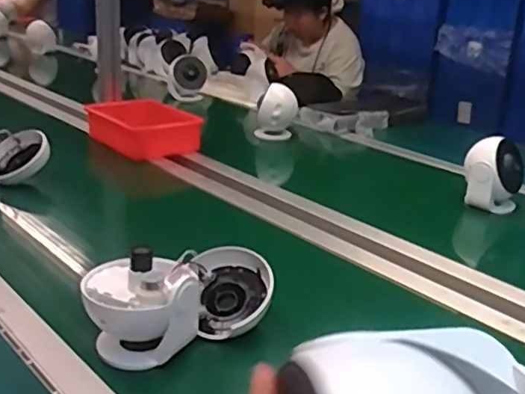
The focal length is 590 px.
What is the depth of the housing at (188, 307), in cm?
68.2
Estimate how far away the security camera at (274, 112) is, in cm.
154.8
